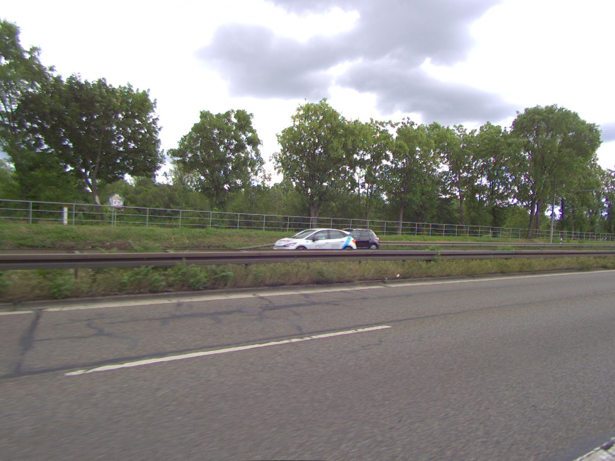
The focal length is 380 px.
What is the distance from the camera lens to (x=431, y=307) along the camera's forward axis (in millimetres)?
7761

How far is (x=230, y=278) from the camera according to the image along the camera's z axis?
9112mm

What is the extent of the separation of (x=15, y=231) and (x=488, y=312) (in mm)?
21143

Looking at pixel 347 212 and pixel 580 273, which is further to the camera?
pixel 347 212

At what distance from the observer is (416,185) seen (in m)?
39.2

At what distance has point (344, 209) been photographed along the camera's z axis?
42083mm

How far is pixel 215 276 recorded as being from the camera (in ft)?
30.2

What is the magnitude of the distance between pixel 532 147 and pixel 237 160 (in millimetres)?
31735

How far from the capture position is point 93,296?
717 centimetres

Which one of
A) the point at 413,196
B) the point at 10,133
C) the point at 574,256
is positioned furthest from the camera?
the point at 413,196

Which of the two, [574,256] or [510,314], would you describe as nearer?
[510,314]

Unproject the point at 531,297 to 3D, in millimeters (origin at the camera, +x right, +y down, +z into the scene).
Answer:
(5208, 1508, 9131)

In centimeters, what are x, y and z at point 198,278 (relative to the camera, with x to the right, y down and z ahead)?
(-250, 107, 858)

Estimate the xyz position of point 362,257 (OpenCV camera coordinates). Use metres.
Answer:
(1.69, 0.82, 11.84)

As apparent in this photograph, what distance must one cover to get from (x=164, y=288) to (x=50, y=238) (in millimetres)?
14274

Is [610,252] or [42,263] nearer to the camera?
[42,263]

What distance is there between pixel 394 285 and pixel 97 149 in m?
23.3

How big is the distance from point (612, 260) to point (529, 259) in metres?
7.22

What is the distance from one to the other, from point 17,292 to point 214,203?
2284 centimetres

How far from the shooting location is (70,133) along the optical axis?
2499 centimetres

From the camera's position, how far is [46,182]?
24557 millimetres

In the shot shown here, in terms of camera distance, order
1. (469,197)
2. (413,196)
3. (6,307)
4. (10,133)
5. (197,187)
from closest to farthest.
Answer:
(6,307) < (10,133) < (197,187) < (413,196) < (469,197)

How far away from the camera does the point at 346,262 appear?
11.6 m
